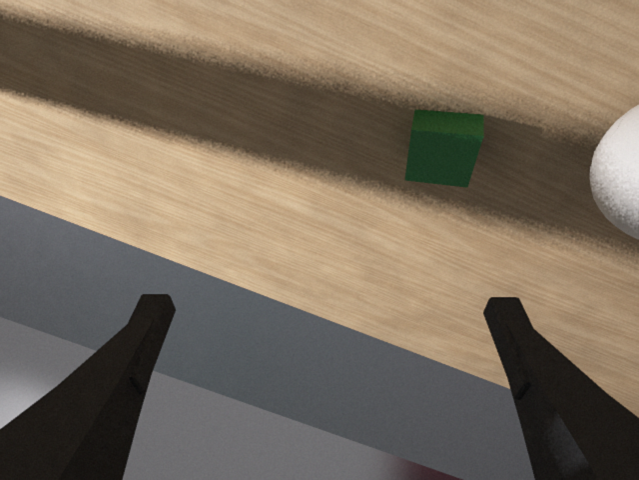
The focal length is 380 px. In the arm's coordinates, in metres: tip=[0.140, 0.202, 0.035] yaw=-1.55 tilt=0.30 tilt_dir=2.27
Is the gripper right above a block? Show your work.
Block: at (443, 147)
Going straight down, the gripper lands at: (380, 109)
Gap right in the image ≈ 0.031 m
Gap up in the image ≈ -0.005 m
Image right, in the arm's axes = (cos(yaw), sin(yaw)) = (cos(-1.55), sin(-1.55)) = (0.021, -1.000)
Image up, in the arm's axes = (-sin(yaw), cos(yaw)) = (1.000, 0.021)
Move = gap right × image right + gap up × image up = 0.031 × (0.021, -1.000) + (-0.005) × (1.000, 0.021) = (-0.004, -0.031) m
Target = tip + move = (0.140, 0.202) + (-0.004, -0.031) = (0.136, 0.171) m
Length of the move = √((-0.004)² + (-0.031)²) = 0.031 m
Lined up (within 0.02 m)? 0.031 ≥ 0.02, so no
